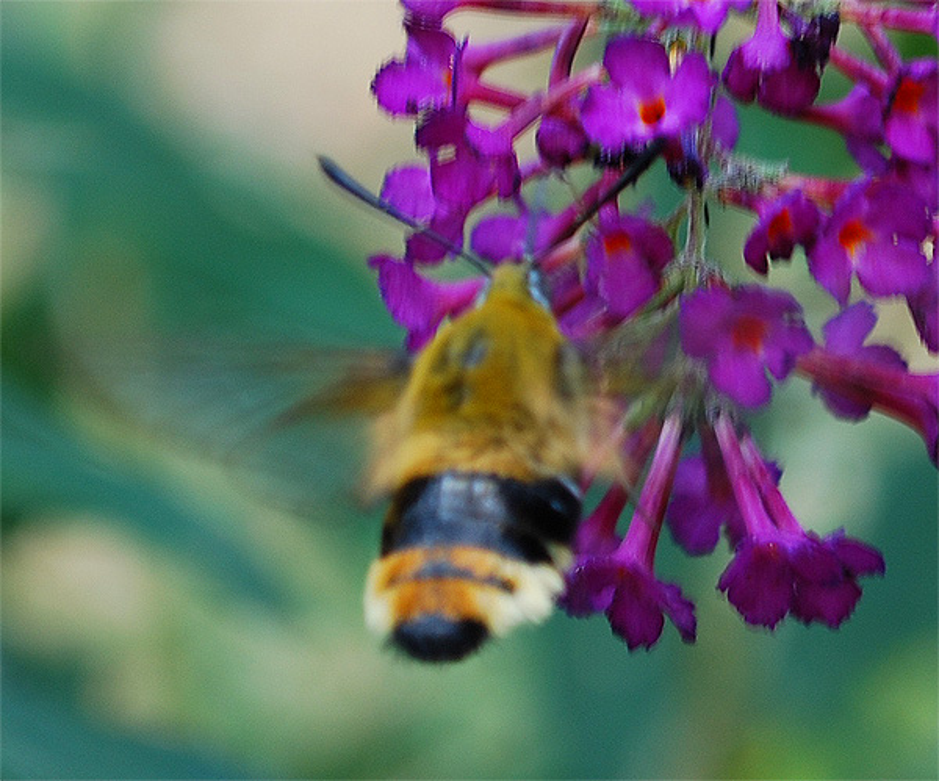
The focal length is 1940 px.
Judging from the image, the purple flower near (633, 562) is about 1.4 centimeters long.
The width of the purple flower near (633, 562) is 0.8 centimeters.
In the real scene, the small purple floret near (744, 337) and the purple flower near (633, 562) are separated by 1.7 centimeters, point to point.
